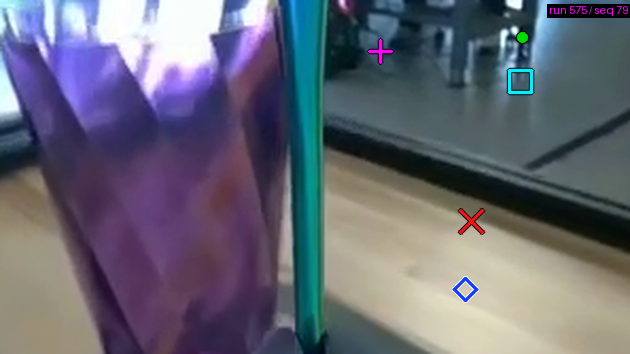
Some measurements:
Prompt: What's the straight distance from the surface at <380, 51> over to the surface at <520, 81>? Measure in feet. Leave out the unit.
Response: 2.4

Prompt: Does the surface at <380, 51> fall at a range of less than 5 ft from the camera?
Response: no

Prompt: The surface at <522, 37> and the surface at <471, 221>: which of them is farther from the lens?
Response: surface at <522, 37>

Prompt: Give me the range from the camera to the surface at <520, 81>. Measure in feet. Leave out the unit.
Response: 10.9

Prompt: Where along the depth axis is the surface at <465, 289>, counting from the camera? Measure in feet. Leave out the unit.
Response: 1.1

